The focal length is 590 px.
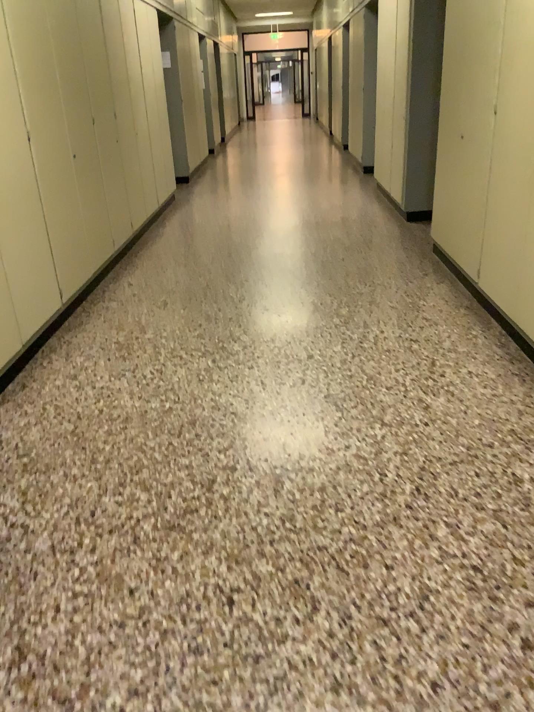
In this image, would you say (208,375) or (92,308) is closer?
(208,375)

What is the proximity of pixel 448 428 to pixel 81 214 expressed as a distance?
2876mm

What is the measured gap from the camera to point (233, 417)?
2631 mm

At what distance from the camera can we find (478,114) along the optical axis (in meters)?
3.46

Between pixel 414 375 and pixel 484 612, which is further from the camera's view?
pixel 414 375

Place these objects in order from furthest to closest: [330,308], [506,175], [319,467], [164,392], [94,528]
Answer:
[330,308]
[506,175]
[164,392]
[319,467]
[94,528]

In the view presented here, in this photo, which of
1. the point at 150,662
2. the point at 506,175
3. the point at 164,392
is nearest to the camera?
the point at 150,662

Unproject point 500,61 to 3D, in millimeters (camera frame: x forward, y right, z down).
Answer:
(3012, 1193, -1459)

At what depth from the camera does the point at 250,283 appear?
429 centimetres

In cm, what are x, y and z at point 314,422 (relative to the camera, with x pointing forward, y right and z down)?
(256, 21, 32)

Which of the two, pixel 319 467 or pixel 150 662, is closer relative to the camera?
pixel 150 662

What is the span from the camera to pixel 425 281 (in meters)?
4.20

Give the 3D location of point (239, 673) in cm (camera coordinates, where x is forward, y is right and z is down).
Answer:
(149, -7, 82)

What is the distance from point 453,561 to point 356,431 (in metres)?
0.77

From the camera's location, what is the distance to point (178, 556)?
1874 millimetres

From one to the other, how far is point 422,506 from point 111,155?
3930mm

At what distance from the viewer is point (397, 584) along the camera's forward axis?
1727mm

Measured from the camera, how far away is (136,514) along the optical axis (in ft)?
6.78

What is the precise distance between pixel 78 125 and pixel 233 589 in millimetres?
3487

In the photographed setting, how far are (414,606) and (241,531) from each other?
1.95 feet

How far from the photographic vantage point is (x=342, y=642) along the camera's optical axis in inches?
61.3

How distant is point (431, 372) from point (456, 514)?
1.03m

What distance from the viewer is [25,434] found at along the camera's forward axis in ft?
8.52
